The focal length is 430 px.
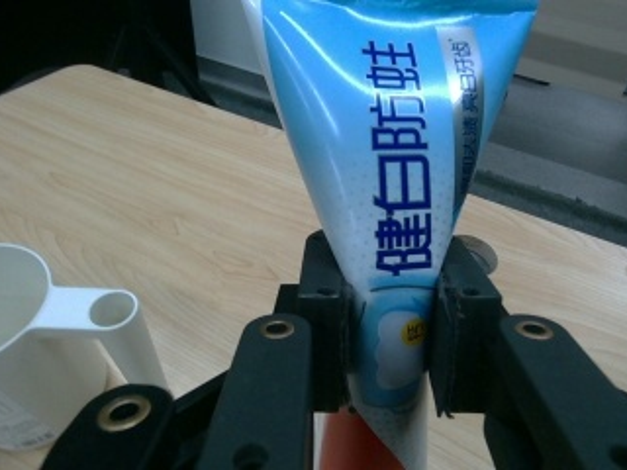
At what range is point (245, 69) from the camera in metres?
1.555

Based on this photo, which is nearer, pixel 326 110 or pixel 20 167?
pixel 326 110

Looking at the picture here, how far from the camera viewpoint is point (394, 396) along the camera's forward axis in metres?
0.086

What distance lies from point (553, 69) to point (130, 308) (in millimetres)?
1364

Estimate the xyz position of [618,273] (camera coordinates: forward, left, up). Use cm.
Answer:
(35.9, -27.1, -3.4)

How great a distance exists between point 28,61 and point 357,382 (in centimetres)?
176.4

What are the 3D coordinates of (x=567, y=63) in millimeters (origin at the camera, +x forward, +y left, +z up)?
(1163, -726, 491)

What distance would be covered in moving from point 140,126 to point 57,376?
329mm

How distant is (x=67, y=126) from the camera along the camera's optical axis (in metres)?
0.477

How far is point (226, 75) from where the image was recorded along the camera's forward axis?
1.618m

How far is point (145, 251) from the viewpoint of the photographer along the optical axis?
0.357 meters

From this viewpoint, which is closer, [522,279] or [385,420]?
[385,420]

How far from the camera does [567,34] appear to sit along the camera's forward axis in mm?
1121

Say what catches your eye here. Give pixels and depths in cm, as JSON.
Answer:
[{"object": "blue toothpaste tube", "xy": [388, 147], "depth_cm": 7.4}]

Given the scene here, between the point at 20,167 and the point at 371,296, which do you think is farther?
the point at 20,167

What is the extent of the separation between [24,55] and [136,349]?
161.3 centimetres

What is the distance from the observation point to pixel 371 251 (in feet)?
0.259

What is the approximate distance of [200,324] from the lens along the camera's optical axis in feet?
1.021
